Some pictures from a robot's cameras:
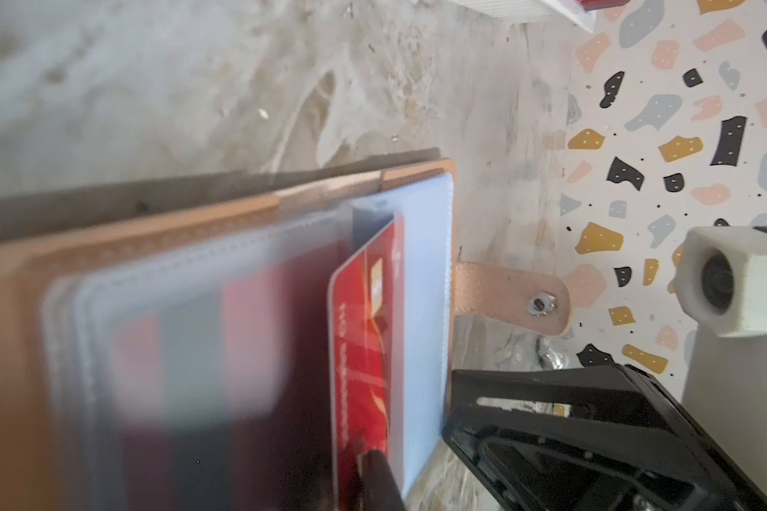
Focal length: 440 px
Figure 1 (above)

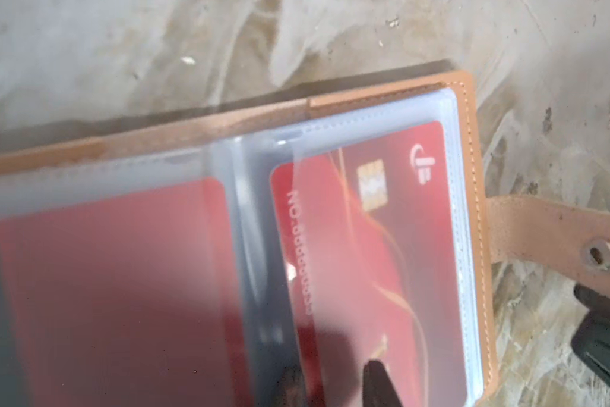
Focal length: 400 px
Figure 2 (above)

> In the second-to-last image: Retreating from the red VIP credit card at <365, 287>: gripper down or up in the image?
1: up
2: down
2
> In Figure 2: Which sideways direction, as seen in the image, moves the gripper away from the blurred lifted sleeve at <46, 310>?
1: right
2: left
1
